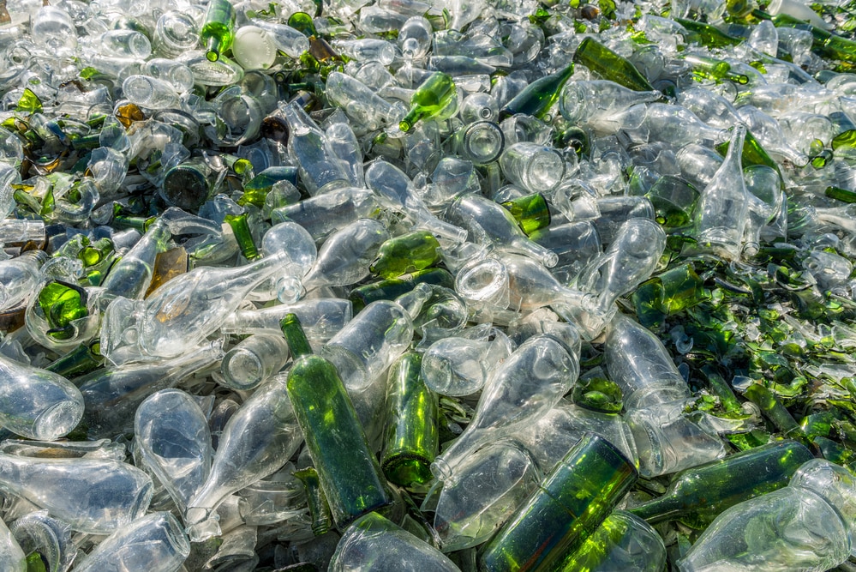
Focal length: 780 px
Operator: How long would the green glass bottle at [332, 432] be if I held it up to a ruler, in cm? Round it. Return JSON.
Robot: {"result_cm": 27}
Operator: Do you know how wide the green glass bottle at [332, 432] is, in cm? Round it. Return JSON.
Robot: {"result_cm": 7}
